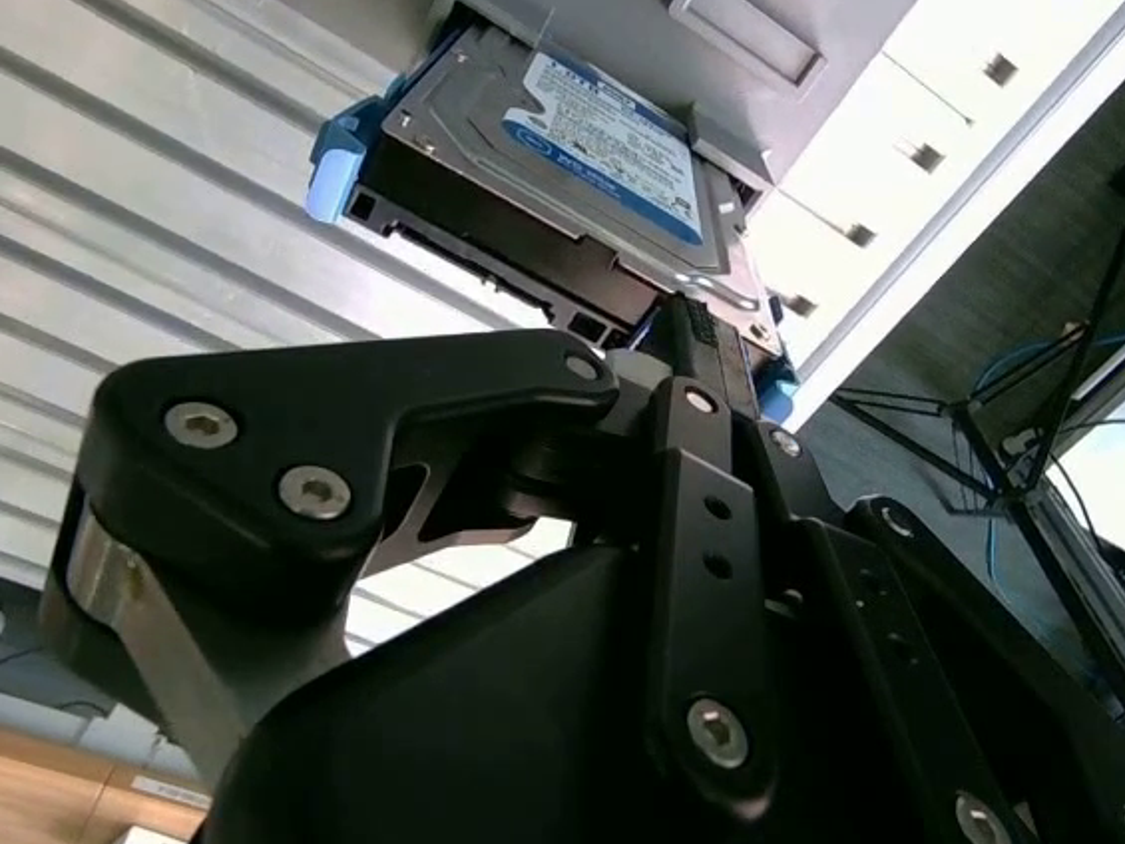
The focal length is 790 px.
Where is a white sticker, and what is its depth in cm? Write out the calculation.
Position in the image: (594, 130)
Edge pixels: (526, 88), (693, 189)
Apparent size = sqrt((693 - 526)^2 + (189 - 88)^2) = 195 px
Actual size: about 5.6 cm
Depth = focal length * actual size / apparent size = 790 * 5.6 / 195 = 22.7 cm
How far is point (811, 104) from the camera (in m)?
0.293
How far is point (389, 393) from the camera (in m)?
0.090
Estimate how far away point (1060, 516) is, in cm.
113.1
